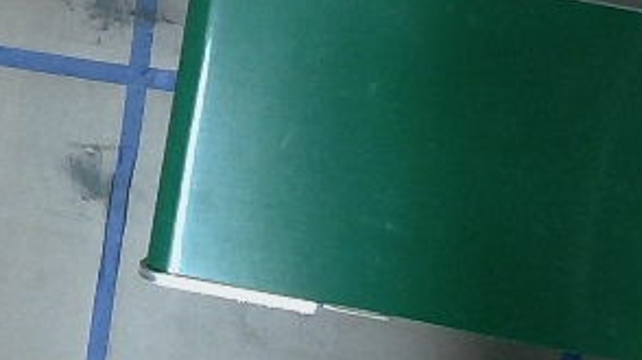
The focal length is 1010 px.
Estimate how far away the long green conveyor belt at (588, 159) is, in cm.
43.1
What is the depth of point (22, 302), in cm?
52.6
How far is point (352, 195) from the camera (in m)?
0.432
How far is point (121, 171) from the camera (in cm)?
51.1
